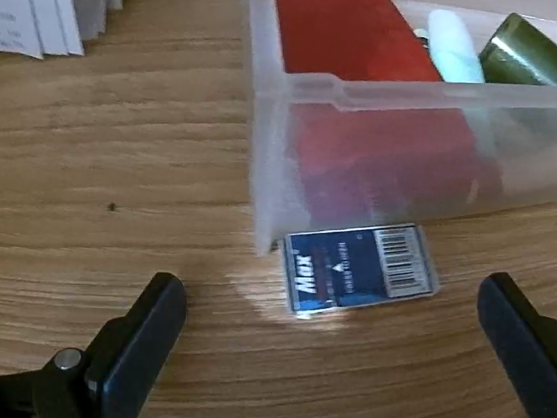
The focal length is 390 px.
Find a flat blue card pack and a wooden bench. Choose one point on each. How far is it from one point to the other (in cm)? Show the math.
Flat blue card pack: pixel (360, 269), depth ~ 12.5 cm
Wooden bench: pixel (45, 173), depth ~ 13.0 cm
Difference in the image plane ~ 13.0 cm
Depth difference = 13.0 - 12.5 = 0.5 cm
Distance = sqrt(difference in the image plane**2 + depth difference**2) = sqrt(13.0**2 + 0.5**2) = 13.0 cm
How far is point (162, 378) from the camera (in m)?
0.101
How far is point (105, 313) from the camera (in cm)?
10.8
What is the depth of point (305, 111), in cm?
7.0
